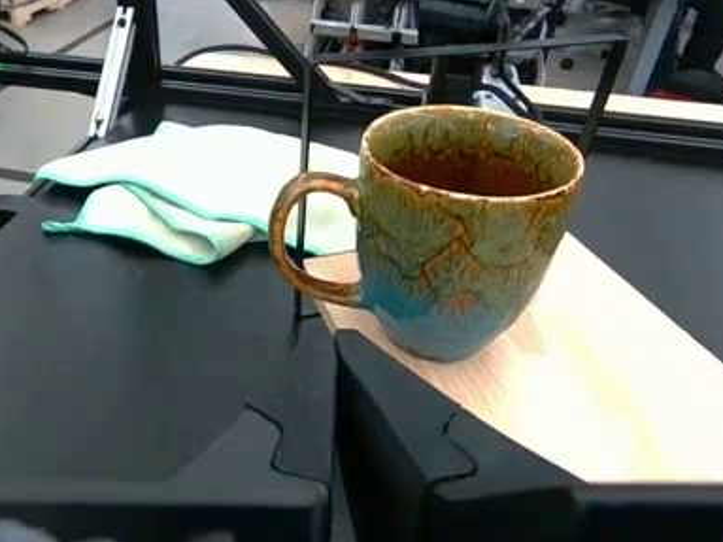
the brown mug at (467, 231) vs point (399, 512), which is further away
the brown mug at (467, 231)

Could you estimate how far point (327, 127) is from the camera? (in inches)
The depth is 26.8 inches.

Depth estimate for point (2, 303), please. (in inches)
The camera is 15.7 inches from point (2, 303).

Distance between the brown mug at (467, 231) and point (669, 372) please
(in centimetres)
Around 16.8 centimetres.

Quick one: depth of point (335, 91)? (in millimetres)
686 millimetres, roughly.

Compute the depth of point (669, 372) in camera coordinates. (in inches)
14.1 inches or so.

